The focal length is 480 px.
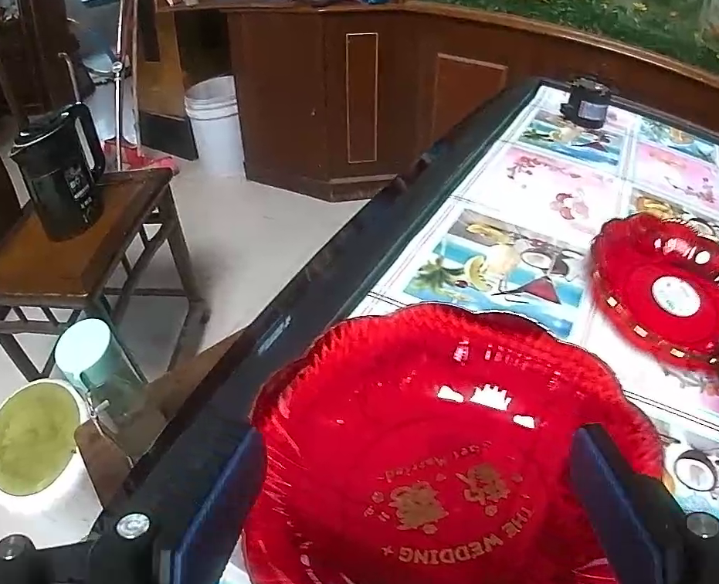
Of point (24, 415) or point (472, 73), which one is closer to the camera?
point (24, 415)

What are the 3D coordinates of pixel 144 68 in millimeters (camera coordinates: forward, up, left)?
(1866, 1019, 1021)

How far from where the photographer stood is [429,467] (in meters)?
0.237

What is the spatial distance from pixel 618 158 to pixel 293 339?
44.4 centimetres

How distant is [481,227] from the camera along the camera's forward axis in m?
0.395

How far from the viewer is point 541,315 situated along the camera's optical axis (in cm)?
32.0

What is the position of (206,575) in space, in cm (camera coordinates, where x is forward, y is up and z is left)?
(7.5, -5.2, 3.0)

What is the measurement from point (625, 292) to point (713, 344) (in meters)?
0.084

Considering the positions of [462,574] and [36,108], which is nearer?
[462,574]

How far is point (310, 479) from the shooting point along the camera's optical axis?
23.3cm

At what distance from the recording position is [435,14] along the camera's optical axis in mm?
1240

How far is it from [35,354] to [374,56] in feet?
4.544

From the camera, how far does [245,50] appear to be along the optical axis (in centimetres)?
149.2

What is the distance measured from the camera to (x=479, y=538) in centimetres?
20.7

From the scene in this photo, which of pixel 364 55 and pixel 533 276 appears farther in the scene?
pixel 364 55

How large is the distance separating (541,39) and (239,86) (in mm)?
1061

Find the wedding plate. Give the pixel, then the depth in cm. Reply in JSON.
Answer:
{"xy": [446, 497], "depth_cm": 22.5}

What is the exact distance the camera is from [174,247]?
3.746 feet
